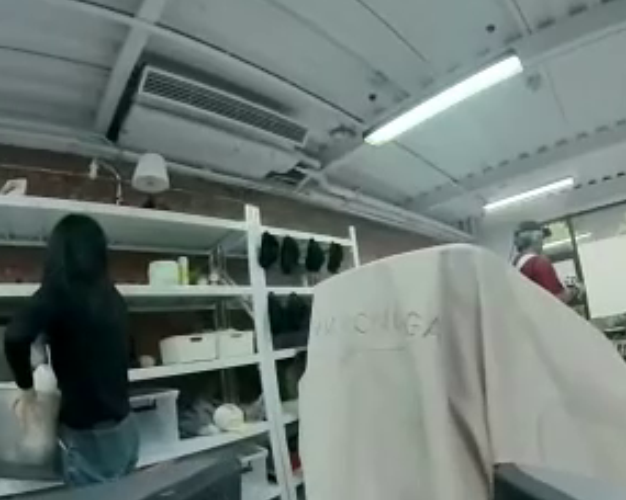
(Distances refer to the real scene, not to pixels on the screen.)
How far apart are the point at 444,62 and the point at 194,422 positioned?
9.629ft

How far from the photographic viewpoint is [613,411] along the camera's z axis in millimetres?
200

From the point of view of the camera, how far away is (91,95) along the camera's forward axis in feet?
7.254

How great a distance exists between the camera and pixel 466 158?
3.709 m

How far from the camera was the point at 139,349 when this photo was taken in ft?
7.116

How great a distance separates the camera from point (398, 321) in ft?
1.068

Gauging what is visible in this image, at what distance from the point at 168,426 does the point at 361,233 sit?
318.0cm

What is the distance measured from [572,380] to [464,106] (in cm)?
314.1

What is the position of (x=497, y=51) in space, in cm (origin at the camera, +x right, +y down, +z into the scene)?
(128.0, -151.0, 207.4)

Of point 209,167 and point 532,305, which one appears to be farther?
point 209,167

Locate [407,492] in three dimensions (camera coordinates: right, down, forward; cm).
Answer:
(9.2, 25.0, 27.7)

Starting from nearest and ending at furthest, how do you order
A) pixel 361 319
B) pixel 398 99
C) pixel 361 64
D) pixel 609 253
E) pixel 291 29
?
pixel 361 319, pixel 291 29, pixel 361 64, pixel 398 99, pixel 609 253

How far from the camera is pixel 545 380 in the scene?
9.82 inches

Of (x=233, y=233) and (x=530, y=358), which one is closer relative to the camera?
(x=530, y=358)

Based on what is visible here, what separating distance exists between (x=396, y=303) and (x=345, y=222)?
3.728 m

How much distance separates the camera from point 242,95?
8.278 feet

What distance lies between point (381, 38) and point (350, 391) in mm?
2381

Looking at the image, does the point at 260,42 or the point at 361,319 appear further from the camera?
the point at 260,42

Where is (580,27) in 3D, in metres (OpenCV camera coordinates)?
(1.671, -1.566, 1.607)

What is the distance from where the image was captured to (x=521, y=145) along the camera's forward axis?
3.402 m

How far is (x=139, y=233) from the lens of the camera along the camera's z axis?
2.085 meters

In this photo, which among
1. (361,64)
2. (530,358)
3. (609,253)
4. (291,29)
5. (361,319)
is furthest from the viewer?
(609,253)

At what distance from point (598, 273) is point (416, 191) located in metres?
2.935
